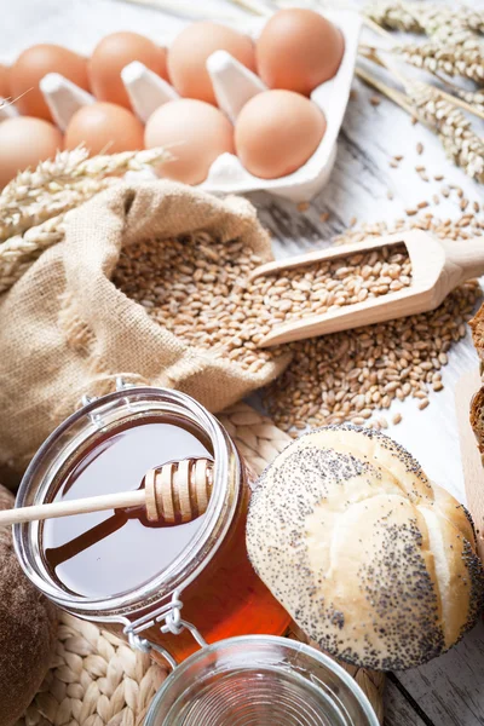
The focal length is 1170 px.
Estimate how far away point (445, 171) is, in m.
0.684
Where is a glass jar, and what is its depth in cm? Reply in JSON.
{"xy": [192, 571], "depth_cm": 53.0}
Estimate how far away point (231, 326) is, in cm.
64.7
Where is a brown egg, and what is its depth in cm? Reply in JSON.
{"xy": [189, 138], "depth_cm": 67.3}
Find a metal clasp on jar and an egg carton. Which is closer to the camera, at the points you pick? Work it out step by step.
Metal clasp on jar: pixel (168, 627), depth: about 52.2 cm
Egg carton: pixel (231, 104), depth: about 68.7 cm
Comparison: 52.2 < 68.7
Closer: metal clasp on jar
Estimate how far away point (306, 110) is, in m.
0.666
